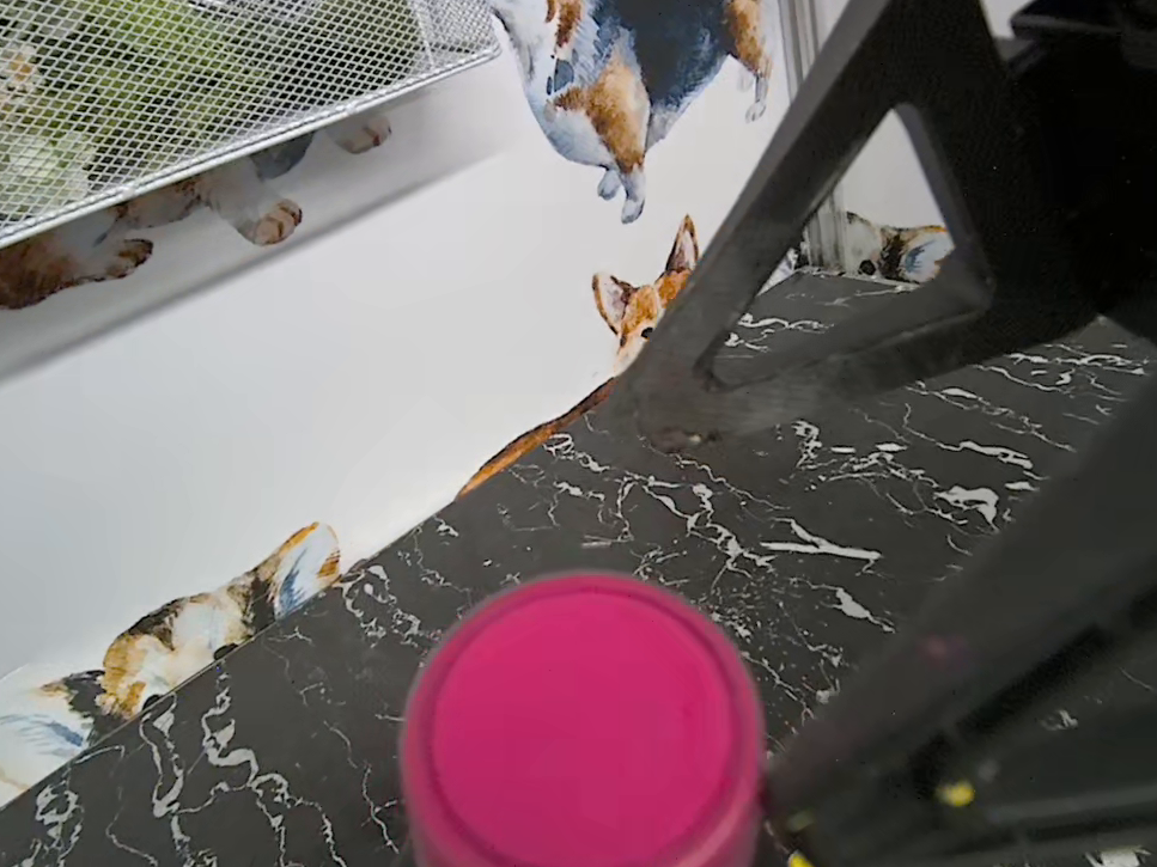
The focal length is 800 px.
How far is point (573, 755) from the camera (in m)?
0.066
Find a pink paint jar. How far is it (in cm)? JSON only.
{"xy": [583, 725], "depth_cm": 6.8}
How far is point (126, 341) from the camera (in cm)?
56.9
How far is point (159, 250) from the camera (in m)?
0.572
